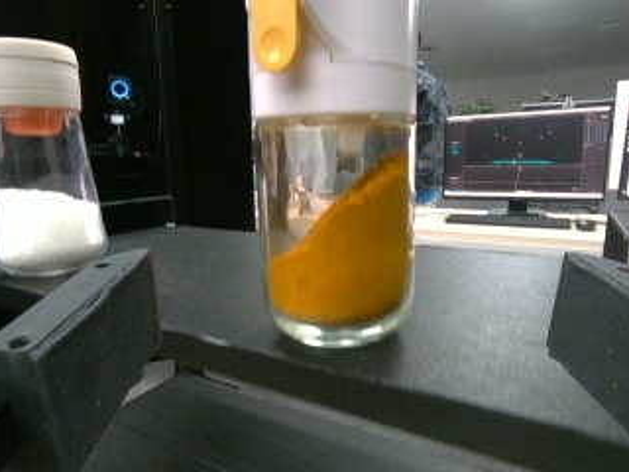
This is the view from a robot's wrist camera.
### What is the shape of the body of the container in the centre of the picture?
Roughly cylindrical

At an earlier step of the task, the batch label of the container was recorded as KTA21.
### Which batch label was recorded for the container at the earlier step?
The recorded batch label was KTA21.

### Can you tell how far the surface at 443,52 is from the camera? I need it in meters.
5.21

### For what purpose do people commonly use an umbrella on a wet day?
People commonly use an umbrella to keep themselves dry in the rain.

### How far from the camera would you say the orange spice jar located at 337,201 is? I need it in meters.
0.14

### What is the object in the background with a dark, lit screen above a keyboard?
It is a computer monitor.

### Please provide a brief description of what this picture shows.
Two glass jars with pale lids, one containing an orange-yellow powder and the other a white granular substance, stand on a dark surface between gripper fingers, with a computer monitor in the background.

